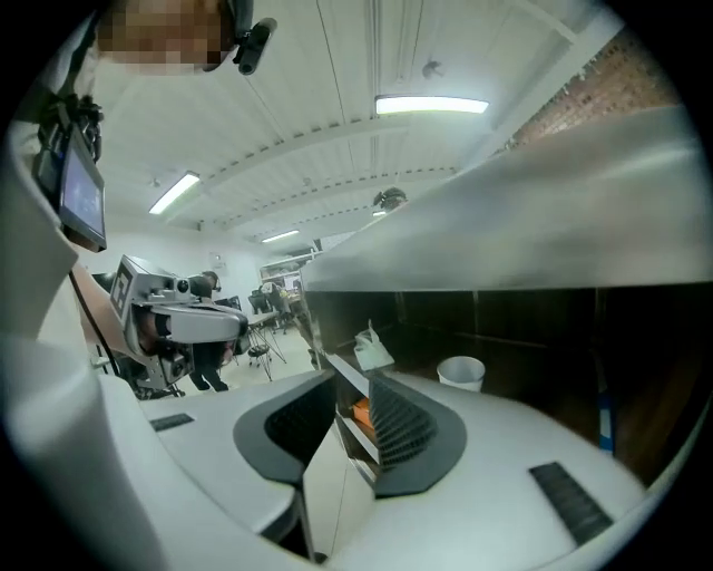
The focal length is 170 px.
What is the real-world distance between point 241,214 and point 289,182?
1538mm

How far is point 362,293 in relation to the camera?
681mm

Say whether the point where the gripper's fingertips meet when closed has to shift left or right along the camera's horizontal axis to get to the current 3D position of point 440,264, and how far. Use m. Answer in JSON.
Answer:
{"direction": "right", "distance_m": 0.074}

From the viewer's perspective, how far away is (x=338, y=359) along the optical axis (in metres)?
0.499

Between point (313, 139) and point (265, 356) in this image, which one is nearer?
point (313, 139)

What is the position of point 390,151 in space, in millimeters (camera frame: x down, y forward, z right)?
(-1982, 2093, 518)

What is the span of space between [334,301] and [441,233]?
532 mm

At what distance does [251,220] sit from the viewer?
10.388 feet

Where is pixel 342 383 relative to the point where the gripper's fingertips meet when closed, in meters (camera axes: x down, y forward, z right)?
(0.317, 0.466, -0.042)

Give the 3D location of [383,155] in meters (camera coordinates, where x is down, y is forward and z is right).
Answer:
(-1.972, 2.191, 0.430)

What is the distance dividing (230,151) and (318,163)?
1237mm

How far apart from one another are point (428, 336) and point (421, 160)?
3018mm

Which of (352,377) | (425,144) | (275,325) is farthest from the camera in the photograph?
(275,325)

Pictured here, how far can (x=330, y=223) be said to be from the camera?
3.942m

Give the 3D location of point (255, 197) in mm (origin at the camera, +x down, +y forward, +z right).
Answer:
(-1613, 2672, -1874)

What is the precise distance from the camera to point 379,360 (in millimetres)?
406

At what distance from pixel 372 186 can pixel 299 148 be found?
1.600m

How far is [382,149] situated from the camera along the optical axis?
6.758 ft

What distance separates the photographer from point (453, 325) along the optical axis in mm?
524

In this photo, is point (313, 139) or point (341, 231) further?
point (341, 231)

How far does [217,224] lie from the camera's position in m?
3.076

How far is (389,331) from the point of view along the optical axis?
2.178 ft

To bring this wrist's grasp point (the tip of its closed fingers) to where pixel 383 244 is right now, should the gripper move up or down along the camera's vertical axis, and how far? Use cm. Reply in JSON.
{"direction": "up", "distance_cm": 9.5}

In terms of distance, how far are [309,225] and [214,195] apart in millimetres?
2188

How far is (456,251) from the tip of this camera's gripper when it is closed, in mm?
111

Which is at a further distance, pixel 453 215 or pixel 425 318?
pixel 425 318

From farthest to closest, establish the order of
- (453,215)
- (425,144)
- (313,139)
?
(425,144)
(313,139)
(453,215)
